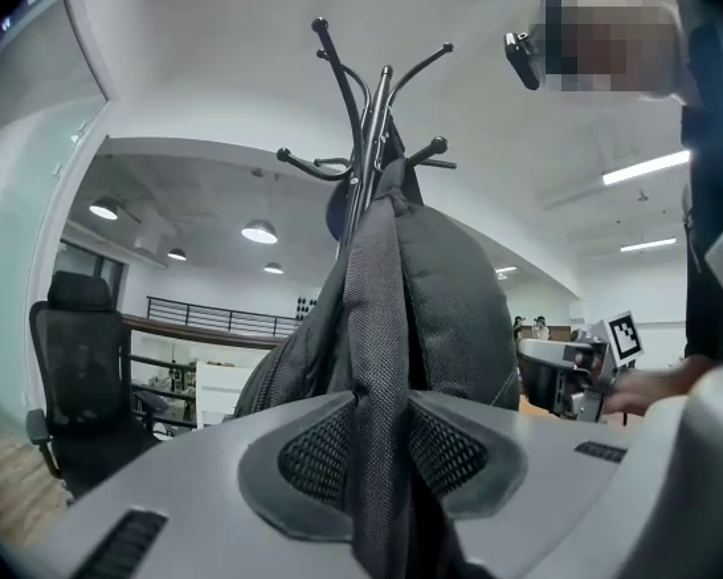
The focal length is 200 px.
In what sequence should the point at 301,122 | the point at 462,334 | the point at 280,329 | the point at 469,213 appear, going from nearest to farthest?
the point at 462,334, the point at 301,122, the point at 469,213, the point at 280,329

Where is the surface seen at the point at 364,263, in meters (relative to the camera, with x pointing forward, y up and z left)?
(0.121, 0.016, -0.002)

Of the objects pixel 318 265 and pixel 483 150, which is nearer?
pixel 483 150

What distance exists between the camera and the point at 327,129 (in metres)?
1.28

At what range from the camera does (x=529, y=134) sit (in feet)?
5.23

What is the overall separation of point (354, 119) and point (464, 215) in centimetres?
181.9

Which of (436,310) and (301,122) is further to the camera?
(301,122)

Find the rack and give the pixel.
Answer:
(382, 100)

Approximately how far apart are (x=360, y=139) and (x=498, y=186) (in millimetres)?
2660

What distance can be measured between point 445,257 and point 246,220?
14.575 ft

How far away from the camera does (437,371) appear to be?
10.3cm

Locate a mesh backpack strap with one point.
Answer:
(376, 351)

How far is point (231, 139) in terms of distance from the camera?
39.96 inches

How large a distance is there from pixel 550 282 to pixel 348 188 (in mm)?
4168

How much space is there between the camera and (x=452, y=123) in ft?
5.69

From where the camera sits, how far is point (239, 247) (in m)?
4.46

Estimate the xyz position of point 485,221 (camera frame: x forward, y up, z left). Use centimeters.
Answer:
(182.9, 73.1, -130.1)

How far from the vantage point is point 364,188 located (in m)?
0.25

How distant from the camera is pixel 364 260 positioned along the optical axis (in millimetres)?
122
